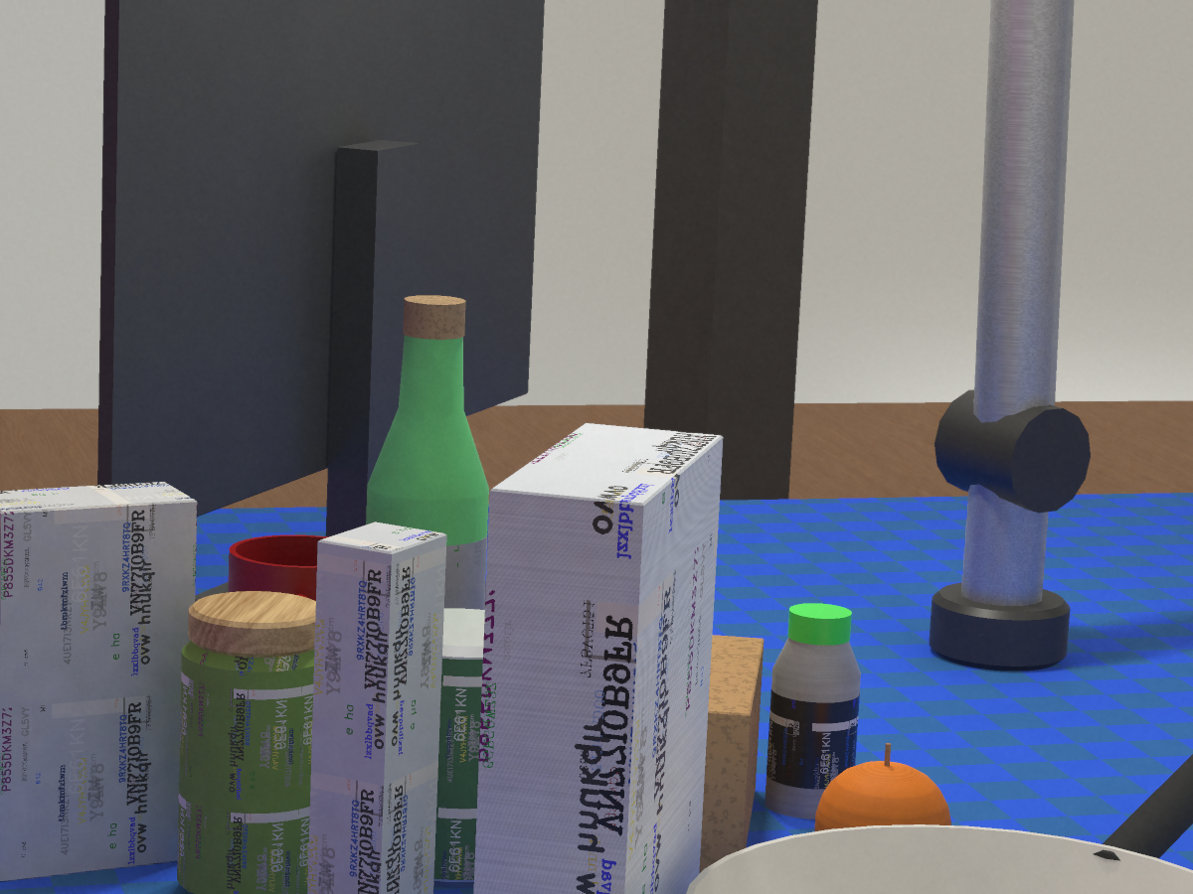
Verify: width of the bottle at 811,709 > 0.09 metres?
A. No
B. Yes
A
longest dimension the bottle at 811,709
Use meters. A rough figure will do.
0.1 metres
